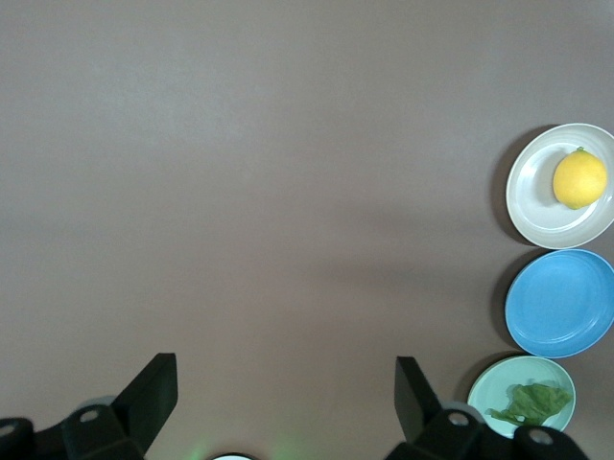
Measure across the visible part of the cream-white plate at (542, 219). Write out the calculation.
Physical size ≈ 19.6 cm
Edges: (560, 126), (560, 248)
Size in pixels = 248 − 126 = 122 px
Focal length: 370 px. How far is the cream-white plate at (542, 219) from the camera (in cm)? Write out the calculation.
Depth = focal length × physical size ÷ size in pixels = 370 × 19.6 ÷ 122 = 59.4 cm
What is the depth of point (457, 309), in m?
0.64
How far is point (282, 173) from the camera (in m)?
0.58
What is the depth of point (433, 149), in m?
0.58
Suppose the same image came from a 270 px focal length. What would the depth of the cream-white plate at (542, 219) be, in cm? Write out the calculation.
Depth = focal length × physical size ÷ size in pixels = 270 × 19.6 ÷ 122 = 43.4 cm
